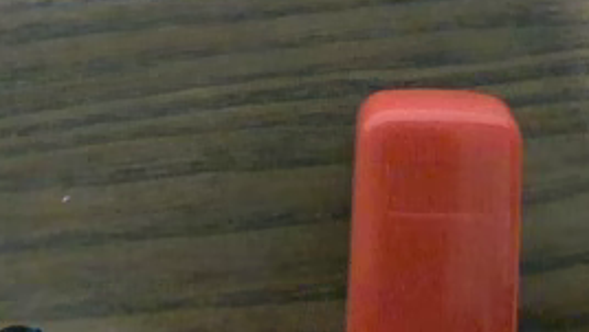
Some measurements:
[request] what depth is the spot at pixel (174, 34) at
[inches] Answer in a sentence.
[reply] The z-distance from the camera to the spot at pixel (174, 34) is 5.0 in.
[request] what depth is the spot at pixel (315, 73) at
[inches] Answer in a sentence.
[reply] The z-distance from the camera to the spot at pixel (315, 73) is 4.9 in.
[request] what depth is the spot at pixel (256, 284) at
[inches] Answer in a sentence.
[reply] The z-distance from the camera to the spot at pixel (256, 284) is 4.9 in.
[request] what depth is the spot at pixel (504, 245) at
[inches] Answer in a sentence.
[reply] The z-distance from the camera to the spot at pixel (504, 245) is 3.2 in.
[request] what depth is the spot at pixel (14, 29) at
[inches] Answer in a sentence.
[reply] The z-distance from the camera to the spot at pixel (14, 29) is 5.1 in.
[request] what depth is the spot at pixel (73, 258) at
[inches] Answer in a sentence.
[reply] The z-distance from the camera to the spot at pixel (73, 258) is 5.0 in.
